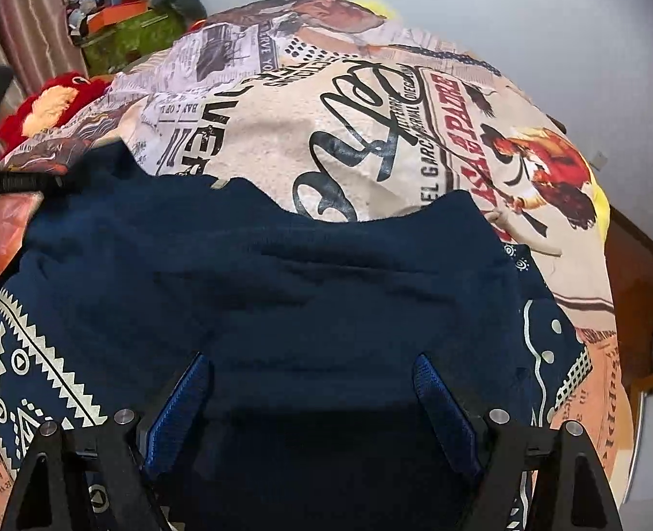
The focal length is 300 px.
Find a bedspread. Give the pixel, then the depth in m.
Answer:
(356, 130), 0.213 m

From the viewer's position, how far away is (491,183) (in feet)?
0.735

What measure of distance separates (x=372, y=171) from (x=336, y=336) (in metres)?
0.128

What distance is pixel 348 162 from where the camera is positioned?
0.211m

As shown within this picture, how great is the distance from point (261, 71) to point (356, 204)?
0.338 metres

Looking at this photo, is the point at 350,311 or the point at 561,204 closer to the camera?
the point at 350,311

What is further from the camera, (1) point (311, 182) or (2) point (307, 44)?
(2) point (307, 44)

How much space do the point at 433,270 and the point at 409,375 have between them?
5.7 centimetres

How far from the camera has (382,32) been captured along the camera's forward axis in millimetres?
416

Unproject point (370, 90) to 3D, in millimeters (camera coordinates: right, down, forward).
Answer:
(45, -170, 253)

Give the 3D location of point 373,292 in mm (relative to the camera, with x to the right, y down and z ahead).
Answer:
(23, 13, 144)

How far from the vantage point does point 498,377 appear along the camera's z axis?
10.5 cm

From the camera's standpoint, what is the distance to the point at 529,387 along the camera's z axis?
3.82 inches

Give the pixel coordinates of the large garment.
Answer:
[307, 295]

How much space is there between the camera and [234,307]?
0.141 metres

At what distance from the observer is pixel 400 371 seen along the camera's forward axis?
120 mm

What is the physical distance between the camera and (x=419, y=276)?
5.77 inches

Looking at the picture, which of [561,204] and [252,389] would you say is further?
[561,204]

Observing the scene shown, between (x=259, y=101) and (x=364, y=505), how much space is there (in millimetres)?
286
